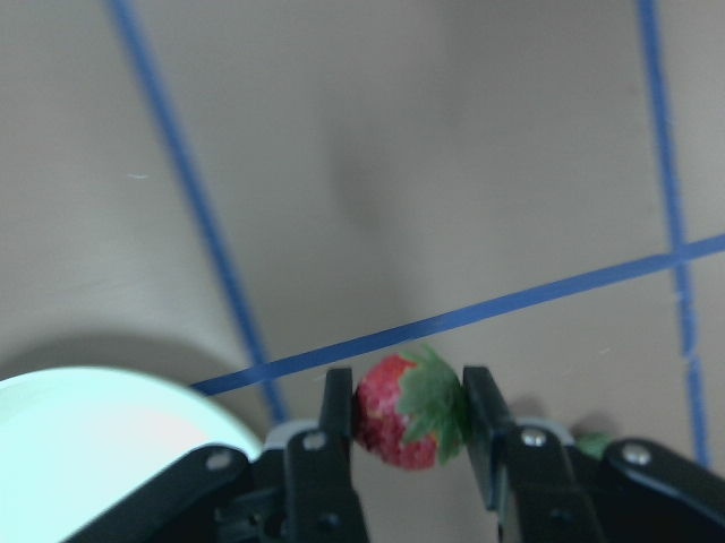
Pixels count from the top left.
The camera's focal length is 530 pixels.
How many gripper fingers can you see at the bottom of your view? I can see two gripper fingers.
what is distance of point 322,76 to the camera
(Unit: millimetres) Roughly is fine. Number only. 250
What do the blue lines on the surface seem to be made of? They seem to be made of blue tape.
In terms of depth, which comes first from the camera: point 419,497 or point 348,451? point 348,451
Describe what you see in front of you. My black gripper is holding a red strawberry with green leaves above a pale surface marked with blue lines. A round white dish is at the lower left, and something green is partly hidden behind the gripper on the right.
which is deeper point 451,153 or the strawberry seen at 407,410 point 451,153
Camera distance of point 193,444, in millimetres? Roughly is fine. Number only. 282
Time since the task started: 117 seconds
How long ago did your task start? 117 seconds ago
